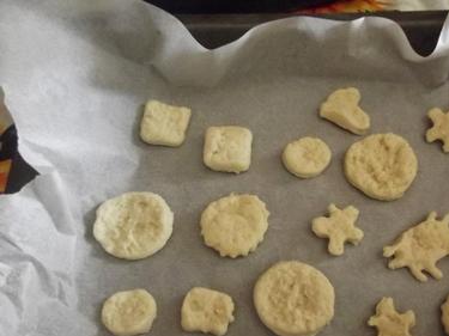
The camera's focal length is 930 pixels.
A grasp on the square cookie at pixel (164, 123) requires a jaw opening of about four centimetres.
Side to side, the width of the small round cookie at pixel (133, 225) is about six centimetres.
